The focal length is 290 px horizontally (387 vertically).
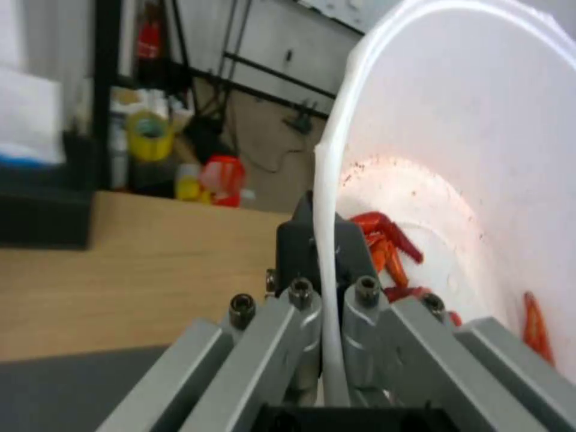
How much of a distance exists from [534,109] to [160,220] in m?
0.598

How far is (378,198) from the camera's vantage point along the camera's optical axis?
0.685ft

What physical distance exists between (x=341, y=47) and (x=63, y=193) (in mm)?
3087

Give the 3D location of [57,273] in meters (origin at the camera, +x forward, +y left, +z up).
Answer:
(0.457, 0.361, -0.066)

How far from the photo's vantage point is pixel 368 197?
0.206 meters

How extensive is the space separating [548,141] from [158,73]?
227.3 centimetres

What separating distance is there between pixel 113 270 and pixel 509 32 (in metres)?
0.562

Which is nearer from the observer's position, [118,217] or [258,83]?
[118,217]

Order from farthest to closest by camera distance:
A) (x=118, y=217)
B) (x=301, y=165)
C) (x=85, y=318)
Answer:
(x=301, y=165) → (x=118, y=217) → (x=85, y=318)

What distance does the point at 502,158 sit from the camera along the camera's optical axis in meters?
0.208

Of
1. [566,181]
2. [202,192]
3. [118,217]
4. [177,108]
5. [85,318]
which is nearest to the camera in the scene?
[566,181]

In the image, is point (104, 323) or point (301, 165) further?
point (301, 165)

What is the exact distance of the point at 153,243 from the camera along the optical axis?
567mm

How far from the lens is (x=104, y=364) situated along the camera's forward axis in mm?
413

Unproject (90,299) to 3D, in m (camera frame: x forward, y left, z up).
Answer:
(0.456, 0.308, -0.097)

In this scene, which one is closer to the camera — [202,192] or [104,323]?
[104,323]

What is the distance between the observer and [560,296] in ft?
0.638

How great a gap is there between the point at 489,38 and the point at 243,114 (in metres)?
2.740

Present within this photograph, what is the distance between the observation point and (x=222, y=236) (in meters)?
0.655

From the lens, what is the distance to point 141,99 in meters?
1.023

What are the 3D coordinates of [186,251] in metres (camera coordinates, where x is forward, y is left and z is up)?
(0.591, 0.201, -0.050)

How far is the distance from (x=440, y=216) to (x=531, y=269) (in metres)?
0.067

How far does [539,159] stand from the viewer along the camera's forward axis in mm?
197
